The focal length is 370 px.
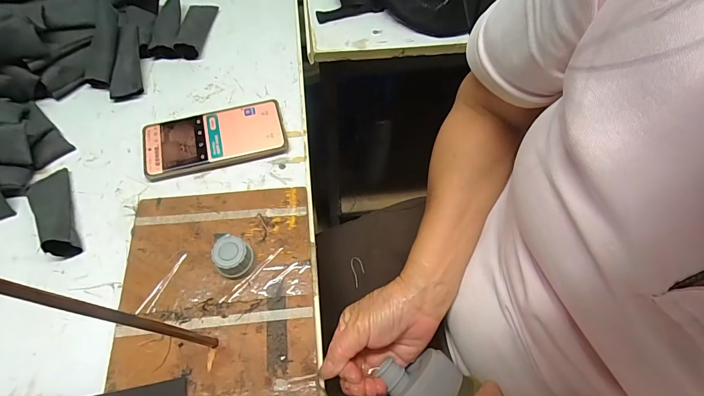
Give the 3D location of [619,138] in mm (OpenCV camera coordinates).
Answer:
(134, -30, 184)

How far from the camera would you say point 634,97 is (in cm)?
17.7

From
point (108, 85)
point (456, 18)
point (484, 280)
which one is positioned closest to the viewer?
point (484, 280)

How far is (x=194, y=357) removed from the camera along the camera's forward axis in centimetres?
32.1

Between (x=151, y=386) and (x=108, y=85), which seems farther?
(x=108, y=85)

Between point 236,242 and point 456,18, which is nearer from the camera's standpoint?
point 236,242

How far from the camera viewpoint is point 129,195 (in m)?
0.41

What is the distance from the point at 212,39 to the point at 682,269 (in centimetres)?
56.0

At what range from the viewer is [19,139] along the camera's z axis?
39.5cm

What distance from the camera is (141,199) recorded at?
0.40m

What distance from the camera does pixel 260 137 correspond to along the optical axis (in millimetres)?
432

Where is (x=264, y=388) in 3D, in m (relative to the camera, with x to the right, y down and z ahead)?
(-0.074, 0.161, 0.312)

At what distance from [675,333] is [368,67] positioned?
0.47 m

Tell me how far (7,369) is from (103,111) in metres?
0.29

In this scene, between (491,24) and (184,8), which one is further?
(184,8)

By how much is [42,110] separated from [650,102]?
604mm

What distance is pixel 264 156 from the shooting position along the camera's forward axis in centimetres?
42.8

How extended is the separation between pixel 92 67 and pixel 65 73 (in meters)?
0.03

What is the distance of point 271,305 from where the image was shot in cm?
34.4

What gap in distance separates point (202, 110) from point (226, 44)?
119 millimetres

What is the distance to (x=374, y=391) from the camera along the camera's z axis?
0.31 metres

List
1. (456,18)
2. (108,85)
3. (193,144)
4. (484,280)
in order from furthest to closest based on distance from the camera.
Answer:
(456,18), (108,85), (193,144), (484,280)

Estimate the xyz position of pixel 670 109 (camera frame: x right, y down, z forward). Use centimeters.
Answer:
(14.5, -4.0, 16.8)
